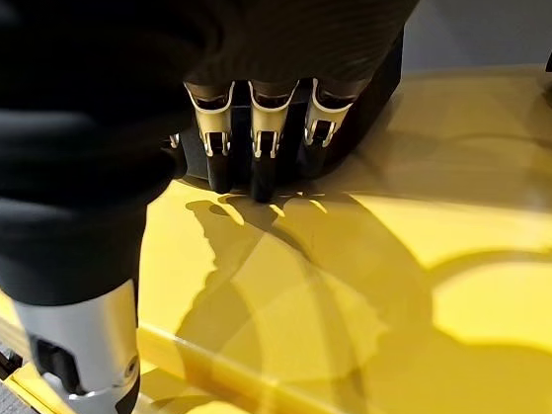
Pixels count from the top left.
So how far is the point at (x=321, y=72) from the point at (x=334, y=2)? (in centimeters)
=> 2.1 cm.
closer one? the point at (x=185, y=403) / the point at (x=334, y=2)
=> The point at (x=334, y=2).
So how far away from us is the point at (x=546, y=222) in this picture? (in centimeters)
=> 14.4 cm.
Of the two, the point at (x=321, y=72) and the point at (x=243, y=200), which is closest to the camera?
=> The point at (x=321, y=72).
